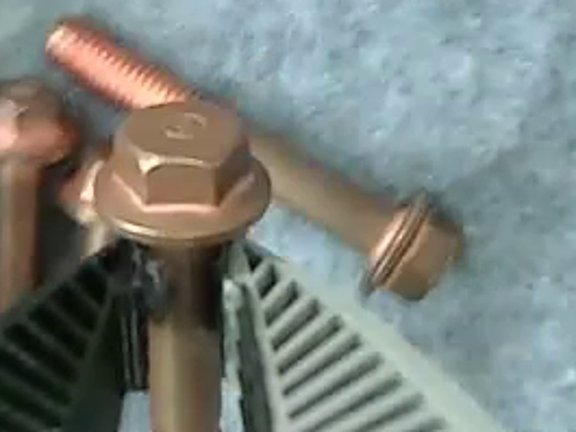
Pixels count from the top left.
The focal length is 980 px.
Is pixel 127,335 more in the foreground than pixel 464,161? yes
How far from the copper bolt near 181,179 is pixel 437,339? Report lengths in millimeters. Leave out the unit. 81
Which one is deeper in the image, pixel 509,172 or pixel 209,389? pixel 509,172
what is distance between pixel 209,389 and pixel 127,335
Report lengths in millimeters. Leave out the unit. 15
How far would I have to move to get from pixel 509,150 to pixel 274,20 in a straight line? Report lengths in millimeters. Leave out the unit. 44
